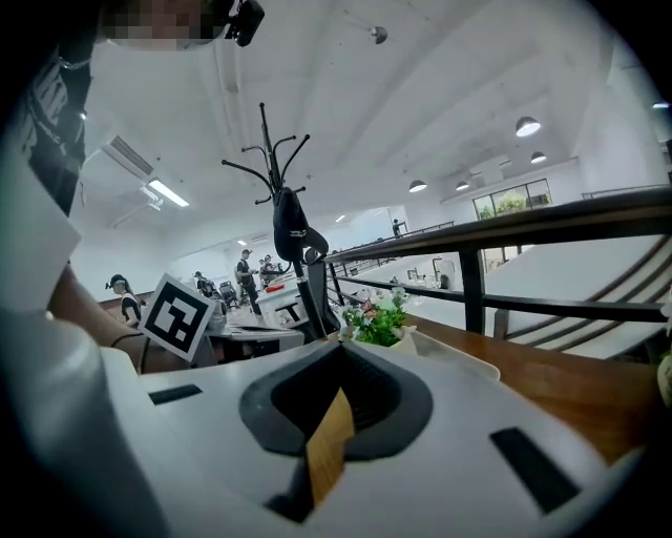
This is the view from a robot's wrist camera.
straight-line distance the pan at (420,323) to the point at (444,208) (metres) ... can't see any pan
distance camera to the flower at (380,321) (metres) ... 0.31
